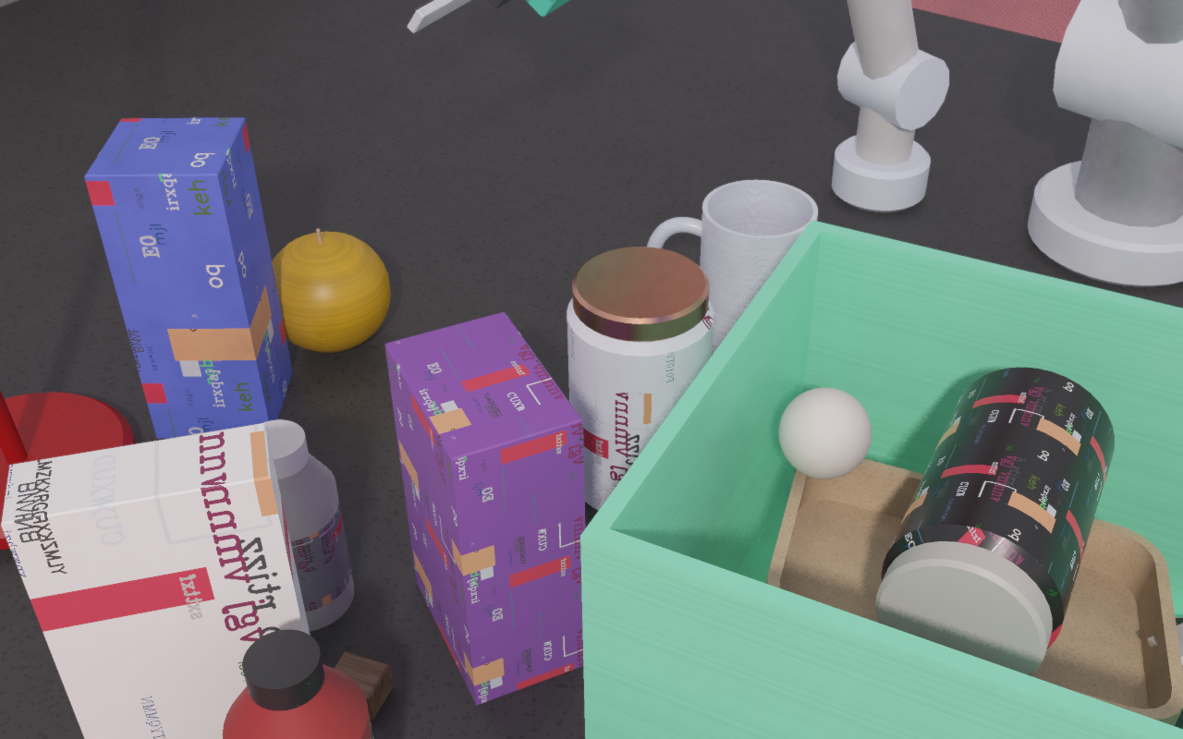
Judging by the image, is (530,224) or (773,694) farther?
(530,224)

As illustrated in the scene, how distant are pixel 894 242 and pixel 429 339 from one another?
0.787 ft

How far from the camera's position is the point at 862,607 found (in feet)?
1.92

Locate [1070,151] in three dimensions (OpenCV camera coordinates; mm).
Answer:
(398, -181, 1097)

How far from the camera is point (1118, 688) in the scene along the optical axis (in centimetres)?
56.0

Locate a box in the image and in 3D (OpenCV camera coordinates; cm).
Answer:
(492, 501), at (-4.3, 5.8, 57.7)

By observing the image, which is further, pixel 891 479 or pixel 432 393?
pixel 891 479

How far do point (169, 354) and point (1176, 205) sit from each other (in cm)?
68.6

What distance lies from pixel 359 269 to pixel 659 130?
0.38m

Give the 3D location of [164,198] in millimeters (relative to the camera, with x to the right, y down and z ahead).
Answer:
(-230, -93, 713)

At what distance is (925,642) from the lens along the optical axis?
1.511ft

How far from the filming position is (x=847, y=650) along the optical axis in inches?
18.55

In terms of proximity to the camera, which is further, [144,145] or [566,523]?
[144,145]

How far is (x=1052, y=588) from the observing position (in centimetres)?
51.8

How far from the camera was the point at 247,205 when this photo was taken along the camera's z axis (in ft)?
2.50

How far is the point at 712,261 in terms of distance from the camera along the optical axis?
83.5 centimetres

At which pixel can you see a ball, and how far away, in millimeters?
[824,433], 595 millimeters

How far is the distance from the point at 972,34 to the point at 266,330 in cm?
80.8

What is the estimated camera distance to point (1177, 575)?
0.69 m
